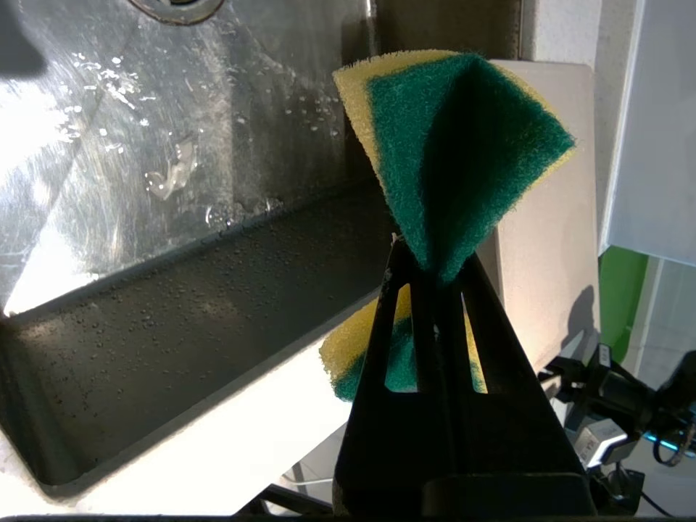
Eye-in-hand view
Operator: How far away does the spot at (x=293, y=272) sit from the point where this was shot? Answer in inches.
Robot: 17.6 inches
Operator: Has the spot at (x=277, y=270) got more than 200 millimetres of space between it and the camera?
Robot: yes
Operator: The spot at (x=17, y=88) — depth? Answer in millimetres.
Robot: 368 millimetres
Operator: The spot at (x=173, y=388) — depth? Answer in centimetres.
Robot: 33.5 centimetres
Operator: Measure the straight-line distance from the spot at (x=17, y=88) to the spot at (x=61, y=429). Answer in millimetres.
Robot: 246 millimetres
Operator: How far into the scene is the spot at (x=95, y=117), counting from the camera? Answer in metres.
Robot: 0.403 metres
